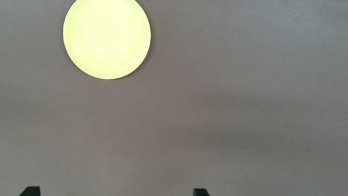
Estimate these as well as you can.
how far left right up down to get on the yellow plate at (107,35)
No need to be exact. left by 5 centimetres and up by 15 centimetres
What depth would a depth sensor at the camera report for the yellow plate at (107,35)? No need to be exact. 56 centimetres
